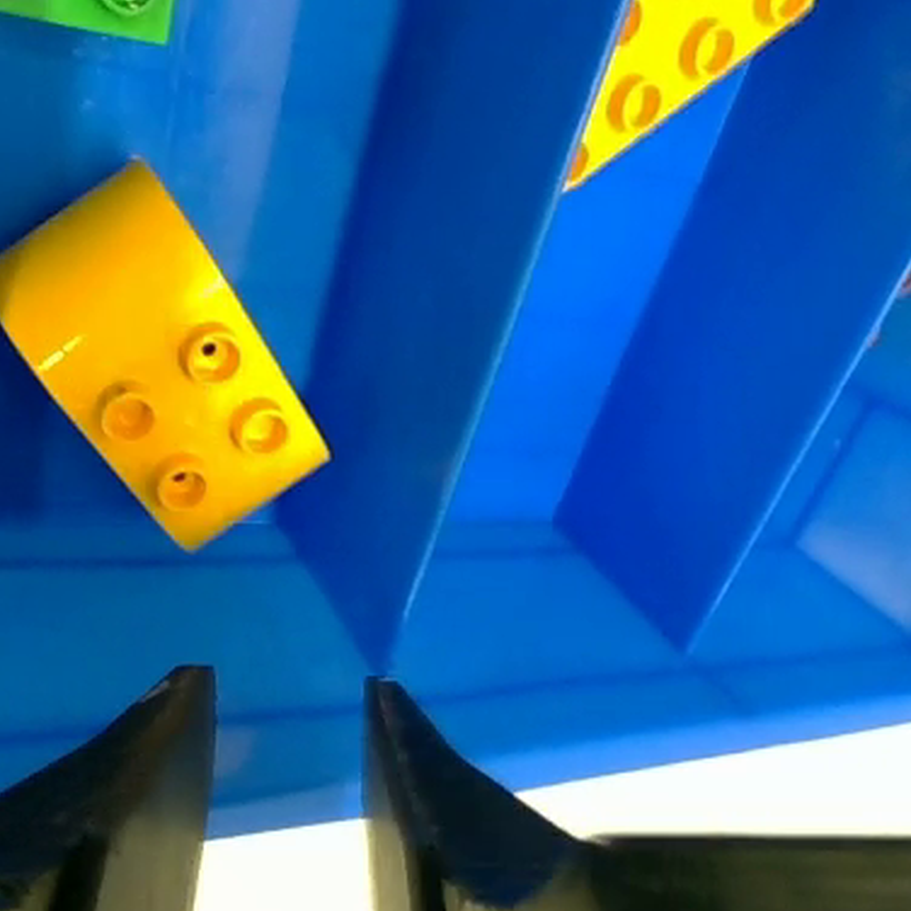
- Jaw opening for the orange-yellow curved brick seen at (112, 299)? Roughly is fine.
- 3 cm
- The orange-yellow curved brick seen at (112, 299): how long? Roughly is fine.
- 6 cm
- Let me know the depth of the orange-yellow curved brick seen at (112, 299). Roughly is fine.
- 14 cm
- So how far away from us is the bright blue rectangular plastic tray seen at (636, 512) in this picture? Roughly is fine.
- 23 cm
